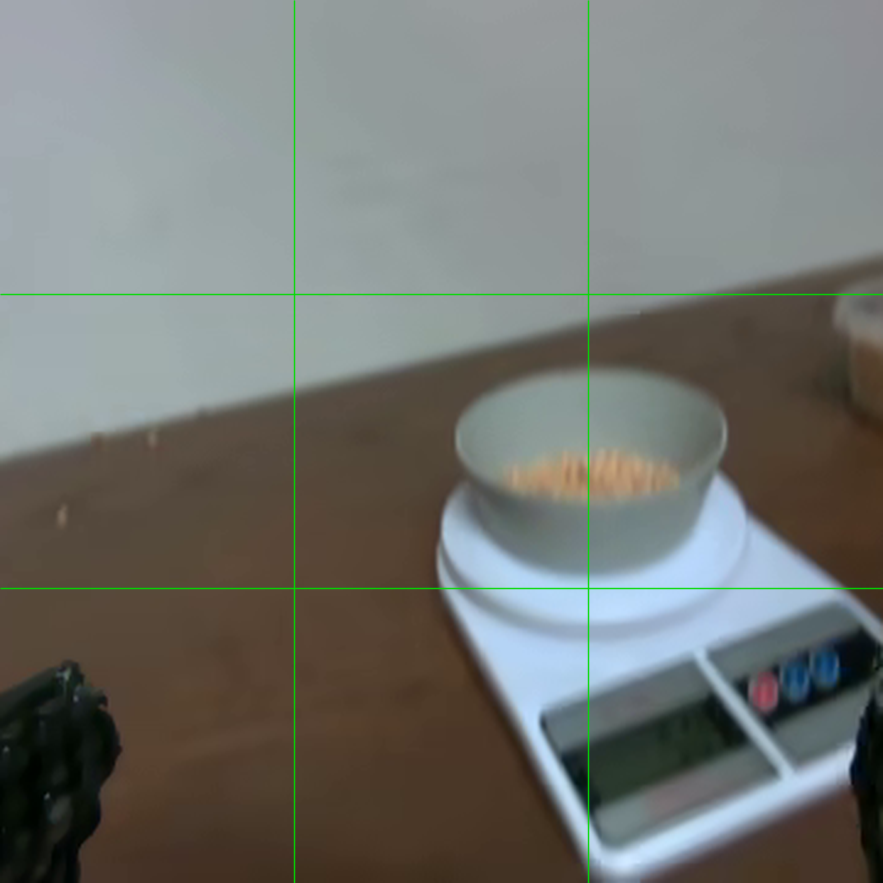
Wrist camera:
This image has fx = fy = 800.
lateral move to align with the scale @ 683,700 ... right 7.2 cm
